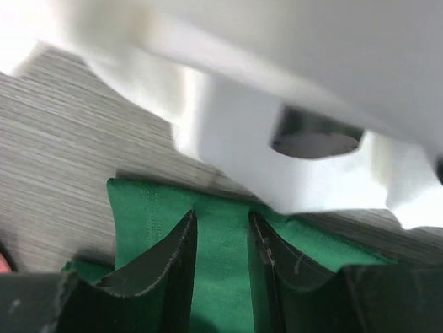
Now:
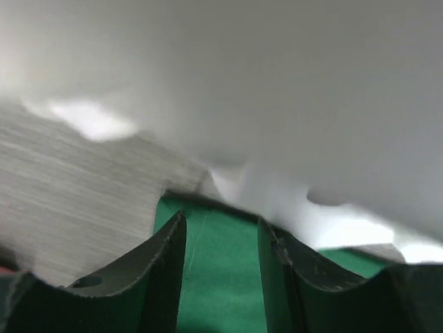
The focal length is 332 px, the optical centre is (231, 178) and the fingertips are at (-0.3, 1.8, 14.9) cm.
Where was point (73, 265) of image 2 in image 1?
[54, 241]
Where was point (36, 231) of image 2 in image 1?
[14, 205]
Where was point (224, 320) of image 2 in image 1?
[207, 309]
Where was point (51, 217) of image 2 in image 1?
[25, 189]
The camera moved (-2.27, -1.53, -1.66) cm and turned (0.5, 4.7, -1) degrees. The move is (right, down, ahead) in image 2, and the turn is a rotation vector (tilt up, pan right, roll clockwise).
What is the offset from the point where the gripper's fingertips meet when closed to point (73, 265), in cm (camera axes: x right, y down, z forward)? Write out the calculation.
Same point in image 1: (54, 241)
Lens distortion: small
With the camera's turn undone = (54, 241) rotated by (-0.5, -4.7, 1) degrees = (16, 244)
Parallax in x = 16 - 73 = -57 px
Pixels from centre = 16 - 231 = -215 px
Depth = (focal length * move right - pixels from centre * move ahead) / parallax = (332 * (-2.27) - (-215) * (-1.66)) / (-57) = (-753.64 - 356.9) / (-57) = -1110.54 / (-57) = 19.5 cm
Right of the camera = (x - centre x) * depth / focal length = (73 - 231) * 19.5 / 332 = -9.3 cm
Down from the camera = (y - centre y) * depth / focal length = (265 - 178) * 19.5 / 332 = 5.1 cm
Offset = (right, down, depth) - fingertips = (-9.3, 5.1, 19.5) - (-0.3, 1.8, 14.9) = (-9.0, 3.3, 4.6) cm
Between the fingers? no
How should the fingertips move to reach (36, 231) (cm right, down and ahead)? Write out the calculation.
Same point in image 1: (14, 205)
Lens distortion: small
With the camera's turn undone = (14, 205) rotated by (-0.5, -4.7, 1) degrees = (-28, 205)
Parallax in x = -28 - 36 = -64 px
Pixels from centre = -28 - 231 = -259 px
Depth = (focal length * move right - pixels from centre * move ahead) / parallax = (332 * (-2.27) - (-259) * (-1.66)) / (-64) = (-753.64 - 429.94) / (-64) = -1183.58 / (-64) = 18.5 cm
Right of the camera = (x - centre x) * depth / focal length = (36 - 231) * 18.5 / 332 = -10.9 cm
Down from the camera = (y - centre y) * depth / focal length = (231 - 178) * 18.5 / 332 = 3.0 cm
Offset = (right, down, depth) - fingertips = (-10.9, 3.0, 18.5) - (-0.3, 1.8, 14.9) = (-10.6, 1.2, 3.6) cm
Between the fingers? no
